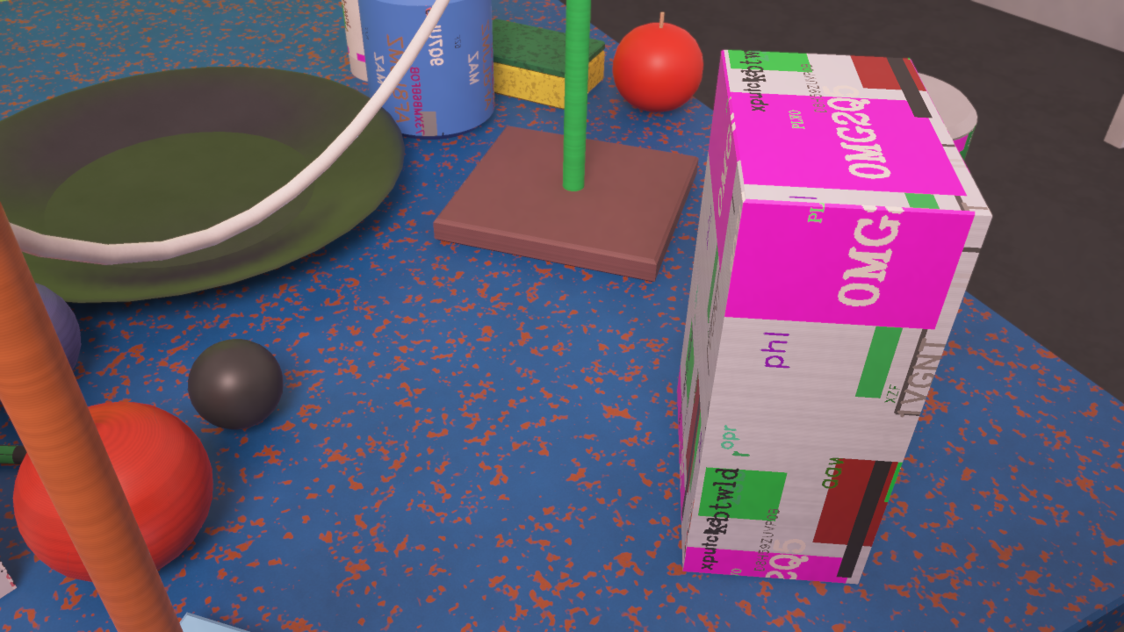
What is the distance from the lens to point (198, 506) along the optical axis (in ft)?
1.125

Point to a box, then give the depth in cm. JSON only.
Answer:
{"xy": [815, 308], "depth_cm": 27.6}

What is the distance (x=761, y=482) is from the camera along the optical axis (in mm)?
325

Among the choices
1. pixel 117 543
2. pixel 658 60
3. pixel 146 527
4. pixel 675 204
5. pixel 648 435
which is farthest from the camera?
pixel 658 60

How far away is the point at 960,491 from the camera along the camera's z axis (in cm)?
39.5

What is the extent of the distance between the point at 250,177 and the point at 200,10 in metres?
0.306

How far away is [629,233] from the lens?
0.516m

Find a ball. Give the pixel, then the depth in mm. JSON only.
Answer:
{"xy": [235, 384], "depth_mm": 391}

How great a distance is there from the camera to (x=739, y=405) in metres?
0.303

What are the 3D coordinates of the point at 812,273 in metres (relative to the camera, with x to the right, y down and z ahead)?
(0.072, -0.012, 0.268)

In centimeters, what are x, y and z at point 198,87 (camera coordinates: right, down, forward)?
(-25.0, -15.8, 64.1)

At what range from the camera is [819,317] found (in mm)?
278

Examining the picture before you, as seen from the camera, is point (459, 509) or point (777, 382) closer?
point (777, 382)

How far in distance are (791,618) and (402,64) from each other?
241 millimetres

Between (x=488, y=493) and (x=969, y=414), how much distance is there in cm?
22.5

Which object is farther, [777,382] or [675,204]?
[675,204]

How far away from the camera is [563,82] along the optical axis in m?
0.649

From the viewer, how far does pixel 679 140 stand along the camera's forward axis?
0.632 meters

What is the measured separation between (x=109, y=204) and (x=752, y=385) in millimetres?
424
